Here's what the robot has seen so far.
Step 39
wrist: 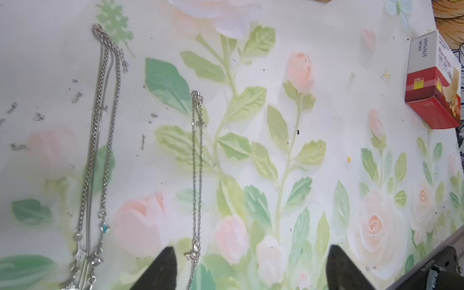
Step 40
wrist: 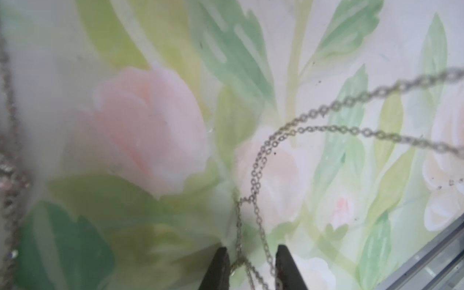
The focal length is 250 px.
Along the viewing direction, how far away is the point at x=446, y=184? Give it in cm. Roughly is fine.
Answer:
around 17 centimeters
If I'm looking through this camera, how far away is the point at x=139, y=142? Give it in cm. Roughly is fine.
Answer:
around 8 centimeters
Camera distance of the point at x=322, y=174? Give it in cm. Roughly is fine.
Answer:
around 11 centimeters
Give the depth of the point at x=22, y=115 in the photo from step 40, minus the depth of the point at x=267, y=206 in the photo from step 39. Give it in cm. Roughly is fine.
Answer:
-19 centimeters
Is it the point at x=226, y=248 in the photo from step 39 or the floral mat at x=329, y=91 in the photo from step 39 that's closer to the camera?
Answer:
the point at x=226, y=248 in the photo from step 39
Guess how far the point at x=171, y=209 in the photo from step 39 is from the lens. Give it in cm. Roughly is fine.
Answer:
around 21 centimeters
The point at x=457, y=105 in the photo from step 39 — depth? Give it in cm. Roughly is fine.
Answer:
around 41 centimeters
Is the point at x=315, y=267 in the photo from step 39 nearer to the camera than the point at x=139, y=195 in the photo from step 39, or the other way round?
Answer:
the point at x=139, y=195 in the photo from step 39
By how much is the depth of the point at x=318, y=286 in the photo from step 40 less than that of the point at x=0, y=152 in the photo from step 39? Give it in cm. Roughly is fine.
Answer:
3 centimeters
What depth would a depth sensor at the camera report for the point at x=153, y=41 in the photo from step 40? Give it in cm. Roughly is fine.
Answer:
around 7 centimeters
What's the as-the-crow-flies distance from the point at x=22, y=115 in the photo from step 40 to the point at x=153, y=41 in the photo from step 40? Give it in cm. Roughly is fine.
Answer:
around 4 centimeters
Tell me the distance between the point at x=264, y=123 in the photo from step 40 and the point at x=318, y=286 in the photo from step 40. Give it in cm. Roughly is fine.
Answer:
around 9 centimeters
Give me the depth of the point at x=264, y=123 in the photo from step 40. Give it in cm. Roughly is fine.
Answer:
around 9 centimeters
